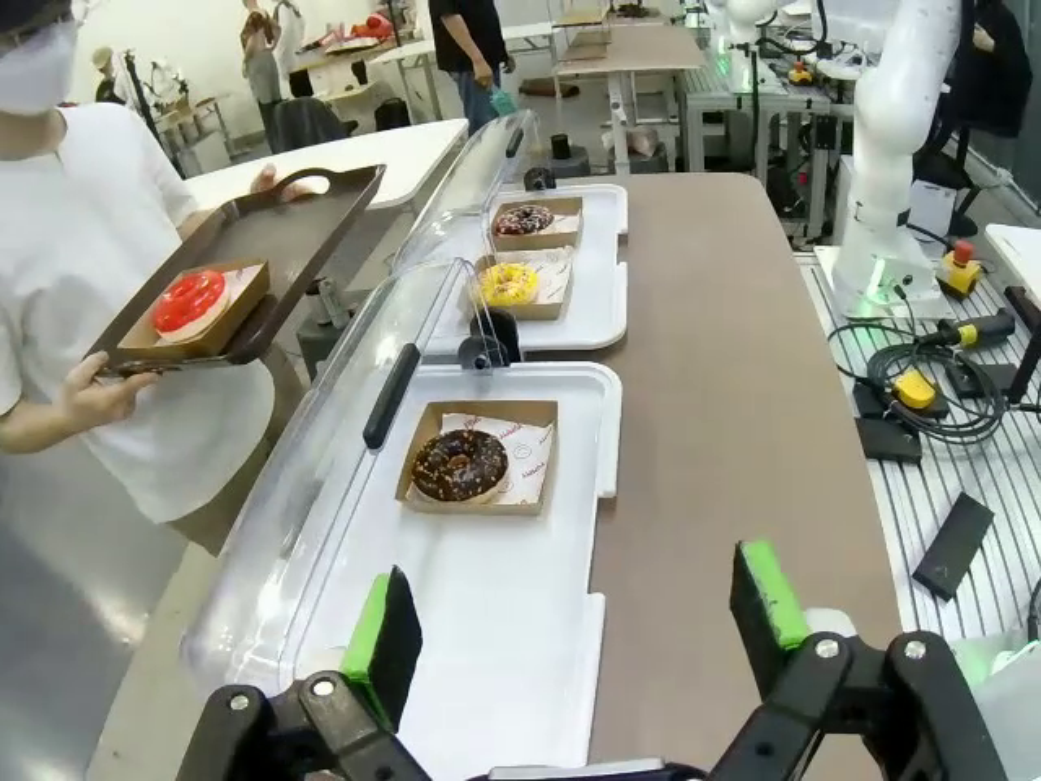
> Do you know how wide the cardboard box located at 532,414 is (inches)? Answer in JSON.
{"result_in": 5.8}
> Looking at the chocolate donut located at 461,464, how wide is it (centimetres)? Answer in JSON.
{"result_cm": 9.0}
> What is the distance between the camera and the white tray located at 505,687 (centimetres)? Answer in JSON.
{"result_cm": 41.6}
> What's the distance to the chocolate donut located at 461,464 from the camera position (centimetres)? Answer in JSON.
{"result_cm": 55.6}
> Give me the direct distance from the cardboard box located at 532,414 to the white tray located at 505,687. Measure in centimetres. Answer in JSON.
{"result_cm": 28.1}
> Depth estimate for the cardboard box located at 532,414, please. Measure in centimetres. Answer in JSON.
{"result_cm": 60.6}
